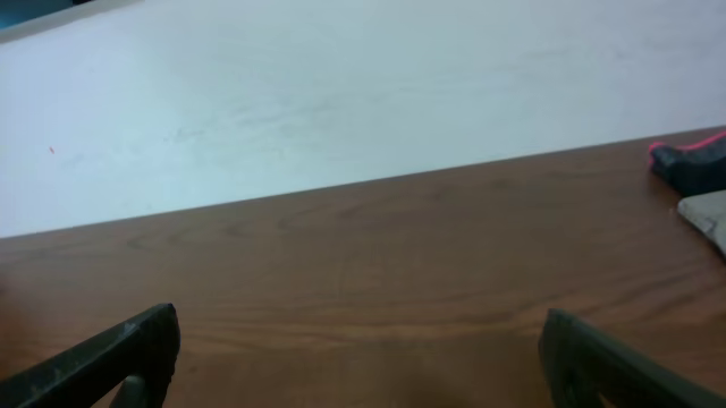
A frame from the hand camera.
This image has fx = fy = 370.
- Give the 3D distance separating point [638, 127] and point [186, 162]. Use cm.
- Close to 72.6 centimeters.
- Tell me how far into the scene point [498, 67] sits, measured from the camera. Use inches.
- Roughly 20.4 inches from the viewpoint.
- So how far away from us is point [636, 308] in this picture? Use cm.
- Roughly 30.1 centimeters.
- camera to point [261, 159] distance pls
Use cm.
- Close to 62.5 centimeters.
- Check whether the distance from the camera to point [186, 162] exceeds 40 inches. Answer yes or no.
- No.
